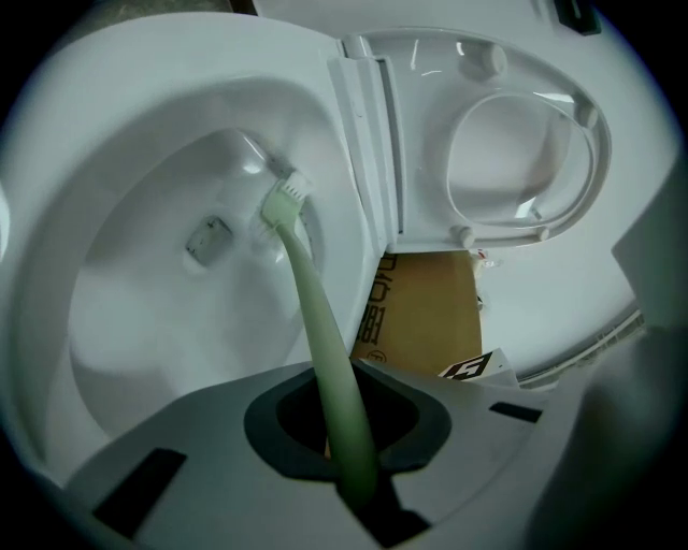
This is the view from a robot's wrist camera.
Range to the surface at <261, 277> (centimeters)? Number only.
30.5

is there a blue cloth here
nope

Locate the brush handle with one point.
<321, 334>

